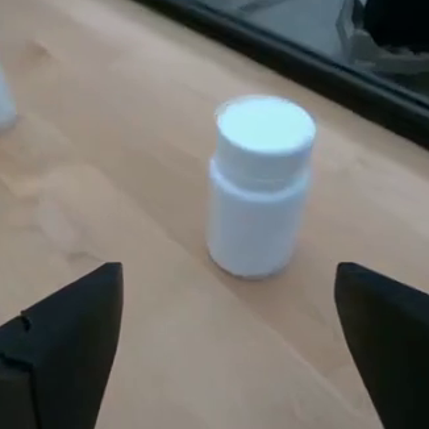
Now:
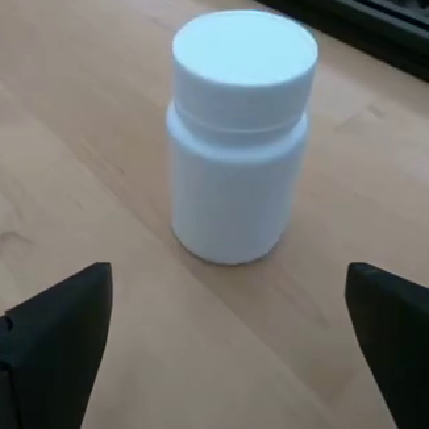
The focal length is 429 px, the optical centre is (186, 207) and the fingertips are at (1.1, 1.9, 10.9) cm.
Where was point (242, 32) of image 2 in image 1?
[265, 114]
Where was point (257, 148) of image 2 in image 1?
[273, 192]
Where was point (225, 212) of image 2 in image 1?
[250, 237]
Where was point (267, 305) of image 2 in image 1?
[282, 310]
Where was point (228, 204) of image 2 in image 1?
[252, 231]
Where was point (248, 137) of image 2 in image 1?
[266, 185]
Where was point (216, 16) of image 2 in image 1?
[247, 103]
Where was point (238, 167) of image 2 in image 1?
[259, 205]
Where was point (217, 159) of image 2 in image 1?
[245, 199]
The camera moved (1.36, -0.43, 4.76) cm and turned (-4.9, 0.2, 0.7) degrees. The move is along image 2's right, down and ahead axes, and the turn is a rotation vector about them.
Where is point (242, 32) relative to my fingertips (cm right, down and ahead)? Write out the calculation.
Same point in image 1: (265, 114)
Lens distortion: small
Corrected for the turn = (265, 114) rotated by (4.9, -0.2, -0.7) degrees = (264, 74)
Disparity in y = 74 − 32 = 42 px
Pixels from centre = 74 − 207 = -133 px
Depth = (focal length × move down − pixels from centre × move ahead) ÷ disparity = (429 × (-0.43) − (-133) × 4.76) ÷ 42 = (-184.47 − (-633.08)) ÷ 42 = 448.61 ÷ 42 = 10.7 cm
Right of the camera = (x − centre x) × depth ÷ focal length = (242 − 186) × 10.7 ÷ 429 = 1.4 cm
Down from the camera = (y − centre y) × depth ÷ focal length = (32 − 207) × 10.7 ÷ 429 = -4.4 cm
Offset = (right, down, depth) − fingertips = (1.4, -4.4, 10.7) − (1.1, 1.9, 10.9) = (0.3, -6.3, -0.2) cm
If I closed now, would that point be between the fingertips? no
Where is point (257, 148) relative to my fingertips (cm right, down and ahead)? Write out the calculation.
Same point in image 1: (273, 192)
Lens distortion: small
Corrected for the turn = (273, 192) rotated by (4.9, -0.2, -0.7) degrees = (272, 154)
Disparity in x = 272 − 257 = 15 px
Pixels from centre = 272 − 186 = 86 px
Depth = (focal length × move right − pixels from centre × move ahead) ÷ disparity = (429 × 1.36 − 86 × 4.76) ÷ 15 = (583.44 − 409.36) ÷ 15 = 174.08 ÷ 15 = 11.6 cm
Right of the camera = (x − centre x) × depth ÷ focal length = (257 − 186) × 11.6 ÷ 429 = 1.9 cm
Down from the camera = (y − centre y) × depth ÷ focal length = (148 − 207) × 11.6 ÷ 429 = -1.6 cm
Offset = (right, down, depth) − fingertips = (1.9, -1.6, 11.6) − (1.1, 1.9, 10.9) = (0.8, -3.5, 0.7) cm
If I closed now, would that point be between the fingertips? no
